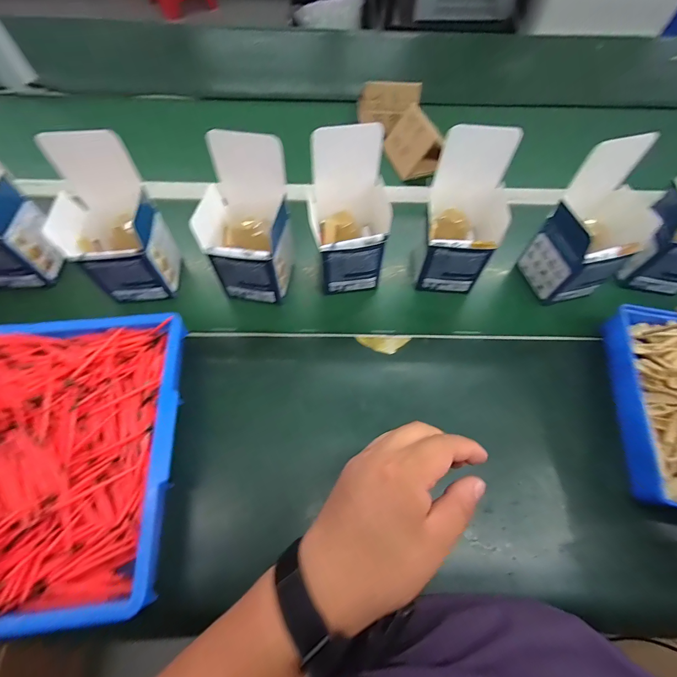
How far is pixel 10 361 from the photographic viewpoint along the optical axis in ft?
1.166

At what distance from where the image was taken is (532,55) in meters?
1.034

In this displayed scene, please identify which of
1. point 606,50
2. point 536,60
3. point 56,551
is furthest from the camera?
point 536,60

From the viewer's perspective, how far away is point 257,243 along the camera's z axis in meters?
0.424

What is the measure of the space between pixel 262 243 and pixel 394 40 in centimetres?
67.7

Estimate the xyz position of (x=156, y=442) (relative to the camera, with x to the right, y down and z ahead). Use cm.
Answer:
(-18.0, 10.4, 33.4)

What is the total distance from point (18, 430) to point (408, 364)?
0.414m

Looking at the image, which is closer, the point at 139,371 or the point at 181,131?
the point at 139,371

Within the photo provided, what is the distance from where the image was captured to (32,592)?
274 mm

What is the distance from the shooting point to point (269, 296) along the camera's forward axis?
0.452 metres

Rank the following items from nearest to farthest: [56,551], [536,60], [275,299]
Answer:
[56,551], [275,299], [536,60]

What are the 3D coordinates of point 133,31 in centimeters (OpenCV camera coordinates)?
(-42.2, -63.2, 69.1)

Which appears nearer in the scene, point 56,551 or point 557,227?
point 56,551

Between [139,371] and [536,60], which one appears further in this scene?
[536,60]

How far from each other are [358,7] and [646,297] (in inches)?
85.30

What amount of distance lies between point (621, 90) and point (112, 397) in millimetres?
1346

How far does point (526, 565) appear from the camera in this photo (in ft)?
1.080

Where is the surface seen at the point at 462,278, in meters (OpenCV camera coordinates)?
(0.167, -0.081, 0.452)

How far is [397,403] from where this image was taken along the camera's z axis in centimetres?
40.1

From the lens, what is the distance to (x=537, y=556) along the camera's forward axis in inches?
13.15

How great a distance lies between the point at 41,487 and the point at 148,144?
0.752m

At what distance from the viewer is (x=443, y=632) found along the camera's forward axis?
258 mm

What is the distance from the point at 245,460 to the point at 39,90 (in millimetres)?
860
